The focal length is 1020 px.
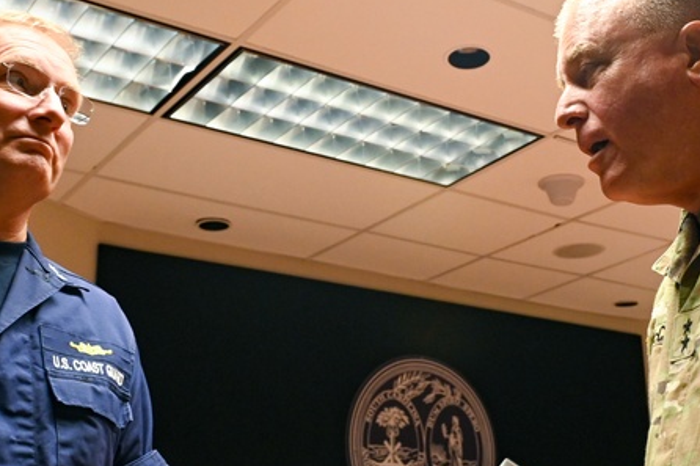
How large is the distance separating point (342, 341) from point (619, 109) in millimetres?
4575

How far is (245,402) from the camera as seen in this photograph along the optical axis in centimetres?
543

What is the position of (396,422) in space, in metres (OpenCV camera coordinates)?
(0.27, 1.12, 5.91)

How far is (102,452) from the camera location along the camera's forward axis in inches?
54.8

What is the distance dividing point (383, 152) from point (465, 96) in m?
0.67

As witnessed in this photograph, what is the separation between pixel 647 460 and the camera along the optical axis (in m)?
1.29

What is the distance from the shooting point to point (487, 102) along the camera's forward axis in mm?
4041

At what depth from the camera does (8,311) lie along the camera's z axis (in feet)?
4.54

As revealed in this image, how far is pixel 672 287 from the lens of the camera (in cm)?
136

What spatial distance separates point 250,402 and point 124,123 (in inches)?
73.9

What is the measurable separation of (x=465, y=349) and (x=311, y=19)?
11.0 ft

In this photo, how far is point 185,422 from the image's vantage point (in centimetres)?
519

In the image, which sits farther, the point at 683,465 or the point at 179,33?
the point at 179,33

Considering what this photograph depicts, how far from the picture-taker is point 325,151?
4.51 m

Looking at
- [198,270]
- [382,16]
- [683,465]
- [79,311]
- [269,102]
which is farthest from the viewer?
[198,270]

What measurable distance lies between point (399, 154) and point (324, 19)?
1193 mm

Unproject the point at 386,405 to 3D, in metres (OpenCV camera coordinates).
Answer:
(0.22, 1.01, 5.91)

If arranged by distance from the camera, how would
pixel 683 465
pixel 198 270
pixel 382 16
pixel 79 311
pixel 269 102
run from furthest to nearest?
pixel 198 270
pixel 269 102
pixel 382 16
pixel 79 311
pixel 683 465

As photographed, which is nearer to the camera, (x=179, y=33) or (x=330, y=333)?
(x=179, y=33)

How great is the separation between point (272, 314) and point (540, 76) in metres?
2.42

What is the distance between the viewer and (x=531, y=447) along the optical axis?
21.0ft

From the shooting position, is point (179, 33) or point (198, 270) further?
point (198, 270)

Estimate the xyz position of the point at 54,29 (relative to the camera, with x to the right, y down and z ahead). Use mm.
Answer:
(-465, -320, 1664)
